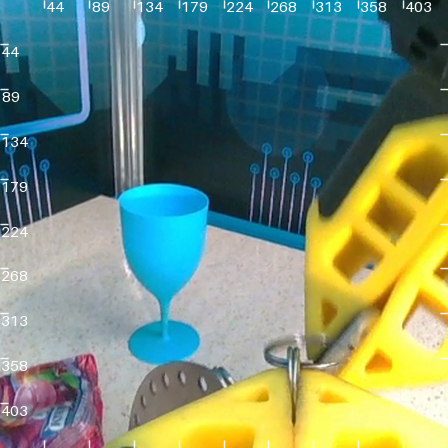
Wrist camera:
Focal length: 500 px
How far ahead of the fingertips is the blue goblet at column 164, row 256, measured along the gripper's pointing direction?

31.5 cm

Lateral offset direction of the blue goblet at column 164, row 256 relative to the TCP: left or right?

Left

